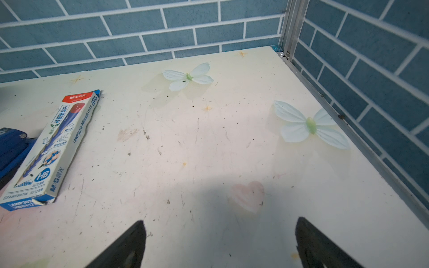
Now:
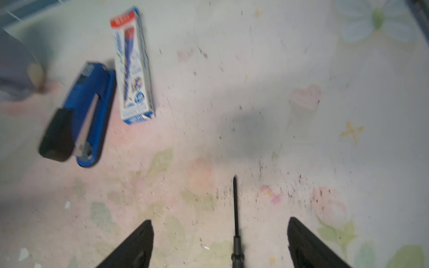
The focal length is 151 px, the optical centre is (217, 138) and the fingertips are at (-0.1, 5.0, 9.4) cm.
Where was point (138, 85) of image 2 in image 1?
[51, 160]
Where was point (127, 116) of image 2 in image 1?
[10, 199]
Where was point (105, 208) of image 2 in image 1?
out of view
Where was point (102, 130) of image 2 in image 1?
out of view
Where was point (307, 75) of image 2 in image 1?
[250, 171]
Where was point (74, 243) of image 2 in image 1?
out of view
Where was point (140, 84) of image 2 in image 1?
[54, 159]
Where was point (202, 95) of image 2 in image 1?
[127, 180]
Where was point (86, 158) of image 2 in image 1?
out of view
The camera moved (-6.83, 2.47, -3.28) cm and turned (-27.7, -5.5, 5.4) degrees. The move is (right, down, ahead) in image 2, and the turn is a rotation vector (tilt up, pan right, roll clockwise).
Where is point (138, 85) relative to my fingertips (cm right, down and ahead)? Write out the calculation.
Match in image 1: (51, 160)
Lens distortion: small
Corrected for the turn = (51, 160) rotated by (27.7, 5.5, -5.4) degrees = (76, 101)
Parallax in x = 76 − 138 = -62 px
Pixels from centre = 76 − 217 = -141 px
Depth = (focal length × move right − pixels from centre × move ahead) / parallax = (151 × (-6.83) − (-141) × (-3.28)) / (-62) = (-1031.33 − 462.48) / (-62) = -1493.81 / (-62) = 24.1 cm
Right of the camera ≈ -12.8 cm
Down from the camera ≈ -7.9 cm
Offset = (right, down, depth) − fingertips = (-12.8, -7.9, 24.1) − (-0.1, 5.0, 9.4) = (-12.7, -12.9, 14.7) cm
Would the fingertips close on that exact spot? no
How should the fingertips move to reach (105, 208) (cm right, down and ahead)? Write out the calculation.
Match in image 1: out of view, so can't triangulate
Depth ≈ 22.5 cm
Right of the camera ≈ -16.7 cm
Down from the camera ≈ 9.7 cm
Offset = (right, down, depth) − fingertips = (-16.7, 9.7, 22.5) − (-0.1, 5.0, 9.4) = (-16.6, 4.7, 13.1) cm
Would the fingertips close on that exact spot? no
